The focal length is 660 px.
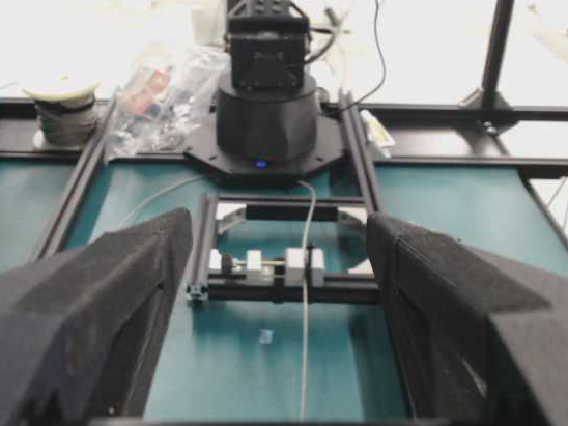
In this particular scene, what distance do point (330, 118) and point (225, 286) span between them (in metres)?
0.391

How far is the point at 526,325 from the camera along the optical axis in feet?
0.299

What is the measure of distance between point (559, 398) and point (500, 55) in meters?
0.888

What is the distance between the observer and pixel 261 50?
2.323 feet

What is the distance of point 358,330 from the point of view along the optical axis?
0.563 m

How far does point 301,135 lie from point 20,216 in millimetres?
320

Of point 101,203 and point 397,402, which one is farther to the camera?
point 101,203

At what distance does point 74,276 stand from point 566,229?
2.303 ft

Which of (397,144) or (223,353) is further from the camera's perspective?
(397,144)

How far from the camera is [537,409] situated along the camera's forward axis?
0.088 metres

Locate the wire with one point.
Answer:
(305, 348)

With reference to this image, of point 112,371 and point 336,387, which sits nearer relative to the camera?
point 112,371

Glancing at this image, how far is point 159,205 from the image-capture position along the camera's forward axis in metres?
0.711

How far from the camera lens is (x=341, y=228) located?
687 millimetres

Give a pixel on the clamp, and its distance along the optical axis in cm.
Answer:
(296, 262), 55.0 cm

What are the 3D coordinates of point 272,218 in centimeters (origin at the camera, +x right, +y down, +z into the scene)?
(-1.2, 0.5, 67.2)

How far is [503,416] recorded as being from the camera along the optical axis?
89mm

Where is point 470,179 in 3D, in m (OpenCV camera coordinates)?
(0.223, -0.040, 0.797)

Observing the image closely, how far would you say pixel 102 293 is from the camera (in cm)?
11.2
